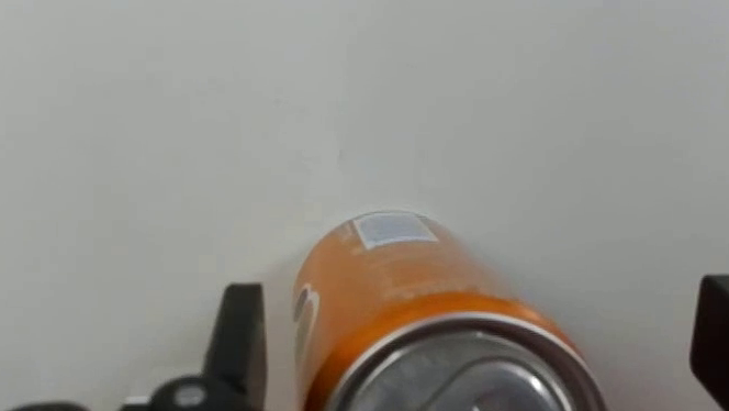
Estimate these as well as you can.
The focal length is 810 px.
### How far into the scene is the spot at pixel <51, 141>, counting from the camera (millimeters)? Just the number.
223

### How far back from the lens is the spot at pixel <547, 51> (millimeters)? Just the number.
234

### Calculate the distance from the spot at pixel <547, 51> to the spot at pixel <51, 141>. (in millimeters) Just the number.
143

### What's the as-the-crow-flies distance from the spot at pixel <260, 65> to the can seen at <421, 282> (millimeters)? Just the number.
97

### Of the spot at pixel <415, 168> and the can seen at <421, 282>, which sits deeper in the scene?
spot at pixel <415, 168>

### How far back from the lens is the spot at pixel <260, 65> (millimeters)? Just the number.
226

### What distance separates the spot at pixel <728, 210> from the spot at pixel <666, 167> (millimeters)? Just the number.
24

